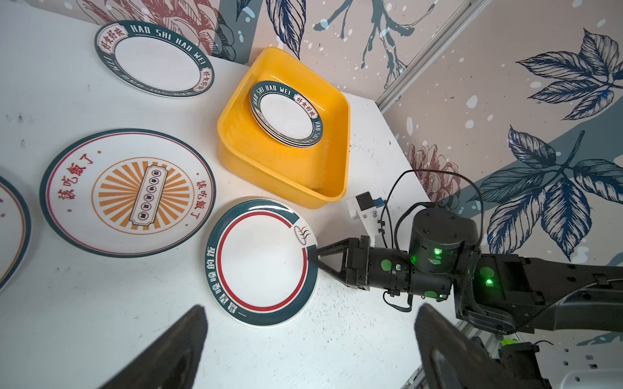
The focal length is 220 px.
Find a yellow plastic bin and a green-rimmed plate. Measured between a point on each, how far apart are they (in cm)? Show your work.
Yellow plastic bin: at (303, 174), depth ≈ 47.4 cm
Green-rimmed plate: at (260, 273), depth ≈ 33.2 cm
Offset across the image ≈ 16.1 cm
Depth offset = 47.4 - 33.2 = 14.2 cm
Total distance = √(offset across the image² + depth offset²) = √(16.1² + 14.2²) = 21.5 cm
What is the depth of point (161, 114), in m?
0.374
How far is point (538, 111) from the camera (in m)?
0.551
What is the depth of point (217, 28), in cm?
48.4
